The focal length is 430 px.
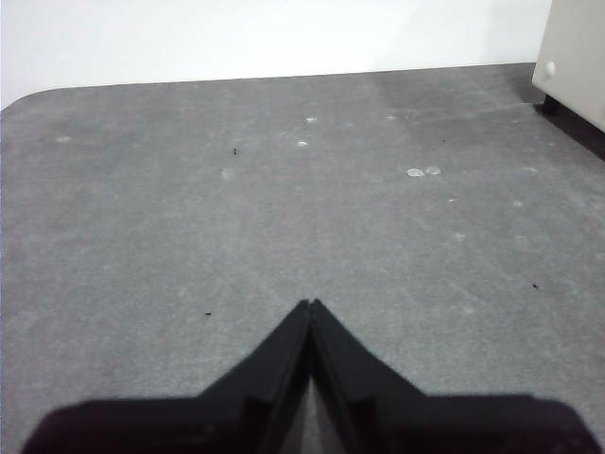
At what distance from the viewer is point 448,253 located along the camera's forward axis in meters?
0.323

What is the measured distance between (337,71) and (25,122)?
45.2 centimetres

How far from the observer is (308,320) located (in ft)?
0.372

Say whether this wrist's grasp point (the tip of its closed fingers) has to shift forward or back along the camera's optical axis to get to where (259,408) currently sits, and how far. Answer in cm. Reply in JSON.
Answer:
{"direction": "back", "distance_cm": 5.8}

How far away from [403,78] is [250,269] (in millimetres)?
471

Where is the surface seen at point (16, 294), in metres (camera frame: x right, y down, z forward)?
(-0.203, 0.046, 0.299)

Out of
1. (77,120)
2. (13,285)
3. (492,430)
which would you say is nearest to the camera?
(492,430)

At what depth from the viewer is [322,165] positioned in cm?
44.4

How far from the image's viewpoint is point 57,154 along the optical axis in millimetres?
476

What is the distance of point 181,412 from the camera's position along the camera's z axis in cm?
5.5

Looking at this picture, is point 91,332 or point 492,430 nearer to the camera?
point 492,430

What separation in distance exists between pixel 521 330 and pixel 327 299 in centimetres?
12.0

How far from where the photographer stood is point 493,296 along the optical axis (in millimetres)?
285

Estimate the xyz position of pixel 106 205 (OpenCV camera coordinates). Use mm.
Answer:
(-183, -20, 388)

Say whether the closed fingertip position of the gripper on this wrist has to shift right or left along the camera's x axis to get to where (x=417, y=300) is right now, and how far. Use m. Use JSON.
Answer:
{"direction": "right", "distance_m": 0.070}

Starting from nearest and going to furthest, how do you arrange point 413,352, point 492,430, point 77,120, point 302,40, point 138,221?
point 492,430, point 413,352, point 138,221, point 77,120, point 302,40

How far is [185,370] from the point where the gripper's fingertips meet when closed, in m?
0.150

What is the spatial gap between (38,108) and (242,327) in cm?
52.8

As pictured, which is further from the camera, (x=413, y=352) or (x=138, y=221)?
(x=138, y=221)

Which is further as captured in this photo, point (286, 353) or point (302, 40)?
point (302, 40)

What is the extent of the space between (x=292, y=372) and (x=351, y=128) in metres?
0.456

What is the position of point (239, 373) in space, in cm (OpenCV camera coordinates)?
(-1.4, 3.0, 8.7)

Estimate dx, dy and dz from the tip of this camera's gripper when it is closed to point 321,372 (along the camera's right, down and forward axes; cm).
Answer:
(0.2, 0.4, -2.4)

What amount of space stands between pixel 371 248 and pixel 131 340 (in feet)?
0.585

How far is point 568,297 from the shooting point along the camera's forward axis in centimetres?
28.2

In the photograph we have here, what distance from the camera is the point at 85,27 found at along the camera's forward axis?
0.625m

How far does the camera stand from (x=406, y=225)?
353mm
